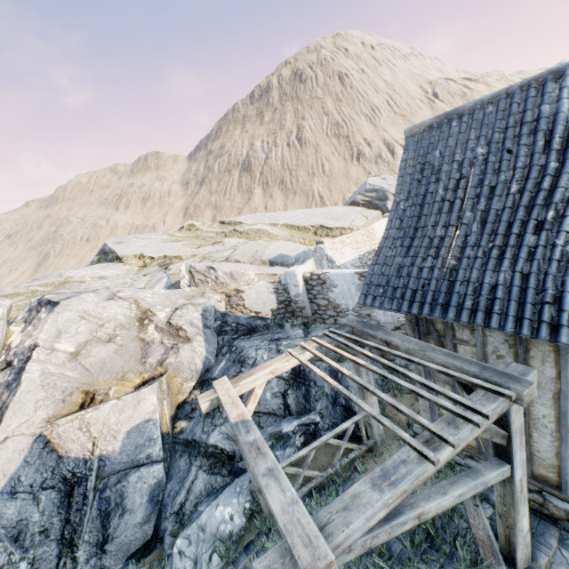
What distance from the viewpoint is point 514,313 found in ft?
11.8

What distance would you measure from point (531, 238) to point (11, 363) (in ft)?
39.4

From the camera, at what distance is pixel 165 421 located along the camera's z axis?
7.22m

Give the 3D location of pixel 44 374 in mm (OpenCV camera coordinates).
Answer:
(-6073, 2287, 7211)

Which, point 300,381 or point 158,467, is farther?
point 300,381

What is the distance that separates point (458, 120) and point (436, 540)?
23.3 feet

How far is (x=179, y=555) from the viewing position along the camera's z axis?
5008mm

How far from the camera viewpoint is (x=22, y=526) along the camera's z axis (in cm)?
548

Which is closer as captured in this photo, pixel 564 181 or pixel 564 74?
pixel 564 181

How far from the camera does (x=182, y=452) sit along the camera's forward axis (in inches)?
266

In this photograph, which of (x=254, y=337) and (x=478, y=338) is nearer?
(x=478, y=338)

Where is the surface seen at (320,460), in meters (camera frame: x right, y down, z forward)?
(0.82, 4.00, 6.48)

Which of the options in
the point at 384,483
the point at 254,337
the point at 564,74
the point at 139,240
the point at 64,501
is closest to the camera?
the point at 384,483

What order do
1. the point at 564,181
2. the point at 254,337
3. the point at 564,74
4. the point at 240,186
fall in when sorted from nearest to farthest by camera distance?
the point at 564,181
the point at 564,74
the point at 254,337
the point at 240,186

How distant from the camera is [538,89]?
4.33 meters

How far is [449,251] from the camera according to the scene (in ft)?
15.1

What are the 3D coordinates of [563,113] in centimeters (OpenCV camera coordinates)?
(389, -239, 397)

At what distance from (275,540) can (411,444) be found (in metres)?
4.09

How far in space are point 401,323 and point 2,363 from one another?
11819 mm

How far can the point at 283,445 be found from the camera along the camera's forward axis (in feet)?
22.0

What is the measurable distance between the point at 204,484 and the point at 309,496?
90.8 inches

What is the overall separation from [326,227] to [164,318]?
14.9m

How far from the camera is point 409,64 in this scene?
73188mm
